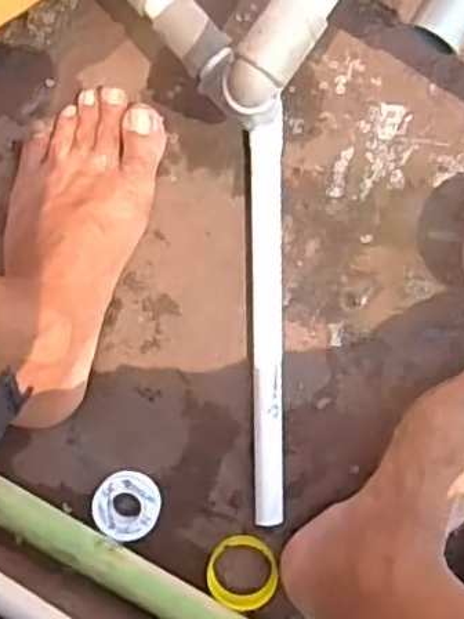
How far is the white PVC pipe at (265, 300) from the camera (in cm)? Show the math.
Endpoints: (265, 127), (268, 527)
True span ≈ 31.5 cm
Span in pixels = √((268 − 265)² + (527 − 127)²) = 400 px
Focal length ≈ 800 px
Distance from the camera = focal length × true span / span in pixels = 800 × 31.5 / 400 = 63.0 cm
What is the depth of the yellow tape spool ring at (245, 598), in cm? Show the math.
Endpoints: (242, 534), (242, 614)
True span ≈ 6.5 cm
Span in pixels = 614 − 534 = 80 px
Distance from the camera = focal length × true span / span in pixels = 800 × 6.5 / 80 = 65.0 cm
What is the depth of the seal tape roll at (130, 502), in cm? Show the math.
Endpoints: (125, 470), (125, 543)
True span ≈ 5.9 cm
Span in pixels = 543 − 470 = 73 px
Distance from the camera = focal length × true span / span in pixels = 800 × 5.9 / 73 = 64.7 cm
